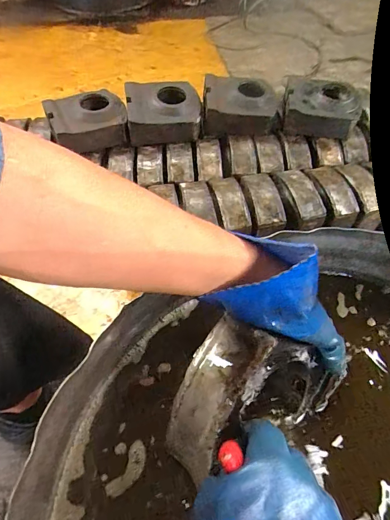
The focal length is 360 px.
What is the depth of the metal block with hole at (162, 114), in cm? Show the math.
Endpoints: (127, 114), (200, 114)
True size: about 19.1 cm
Size in the image = 200 - 127 = 73 px
Depth = focal length * true size / size in the image = 360 * 19.1 / 73 = 94.2 cm
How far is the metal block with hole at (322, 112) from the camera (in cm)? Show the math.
Endpoints: (284, 108), (362, 108)
True size: about 20.4 cm
Size in the image = 362 - 284 = 78 px
Depth = focal length * true size / size in the image = 360 * 20.4 / 78 = 94.2 cm
